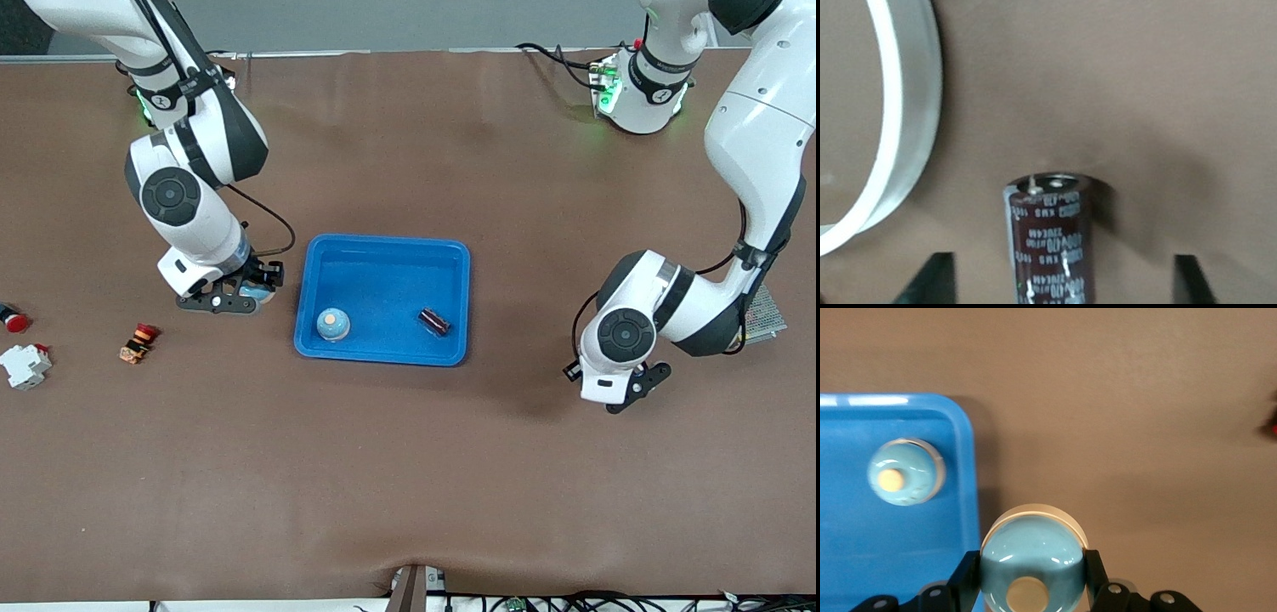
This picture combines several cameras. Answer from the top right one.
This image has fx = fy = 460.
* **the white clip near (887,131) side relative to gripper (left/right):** Left.
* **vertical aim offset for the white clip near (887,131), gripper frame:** Up by 5.5 centimeters.
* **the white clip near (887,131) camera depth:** 16.4 centimeters.
